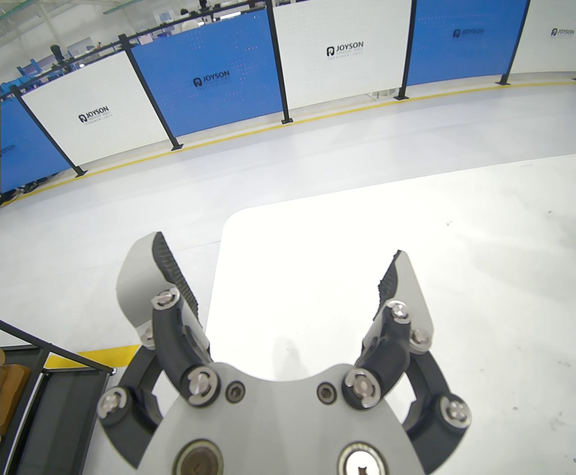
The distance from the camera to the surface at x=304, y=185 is 1.67 meters.
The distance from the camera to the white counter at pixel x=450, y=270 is 0.28 meters.
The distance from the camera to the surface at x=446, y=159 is 1.56 meters.
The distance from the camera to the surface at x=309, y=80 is 2.35 meters.
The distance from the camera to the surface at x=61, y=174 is 2.83 meters.
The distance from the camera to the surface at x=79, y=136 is 2.42 meters.
